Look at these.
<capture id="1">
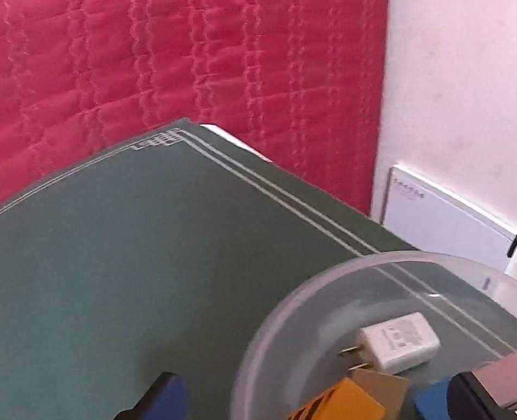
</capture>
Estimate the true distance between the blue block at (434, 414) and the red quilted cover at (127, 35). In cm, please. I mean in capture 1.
60.2
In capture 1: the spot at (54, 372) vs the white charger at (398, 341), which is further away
spot at (54, 372)
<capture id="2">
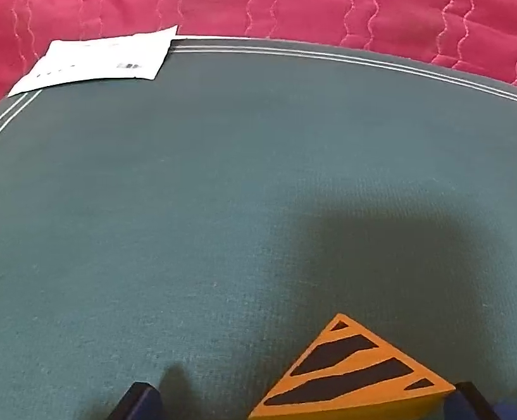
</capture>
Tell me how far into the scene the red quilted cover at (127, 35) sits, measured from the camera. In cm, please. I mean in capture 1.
46.4
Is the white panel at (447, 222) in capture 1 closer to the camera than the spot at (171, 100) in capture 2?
No
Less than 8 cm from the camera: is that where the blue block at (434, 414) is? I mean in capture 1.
No
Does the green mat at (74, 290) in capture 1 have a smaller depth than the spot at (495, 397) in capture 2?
No
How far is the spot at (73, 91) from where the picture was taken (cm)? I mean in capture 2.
29.5
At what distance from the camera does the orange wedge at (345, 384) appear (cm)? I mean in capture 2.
9.3
